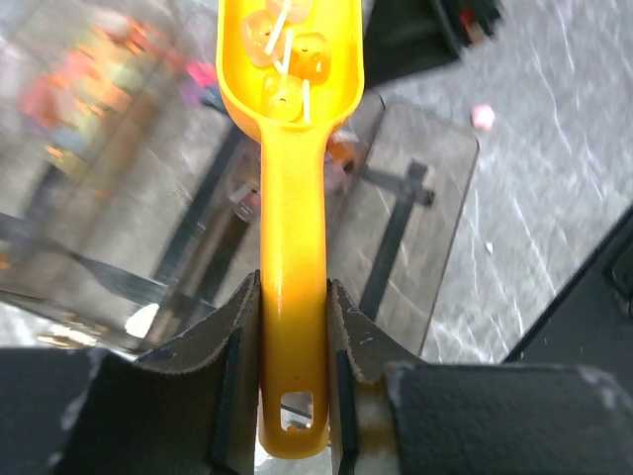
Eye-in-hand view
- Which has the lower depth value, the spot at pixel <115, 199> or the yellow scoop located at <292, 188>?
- The yellow scoop located at <292, 188> is closest.
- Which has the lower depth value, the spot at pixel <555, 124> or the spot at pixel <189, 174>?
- The spot at pixel <189, 174> is closest.
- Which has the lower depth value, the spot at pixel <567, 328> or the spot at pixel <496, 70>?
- The spot at pixel <567, 328> is closest.
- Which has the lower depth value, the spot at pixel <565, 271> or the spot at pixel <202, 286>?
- The spot at pixel <202, 286> is closest.
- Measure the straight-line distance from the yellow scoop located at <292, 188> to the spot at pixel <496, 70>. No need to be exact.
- Straight line: 14 in.
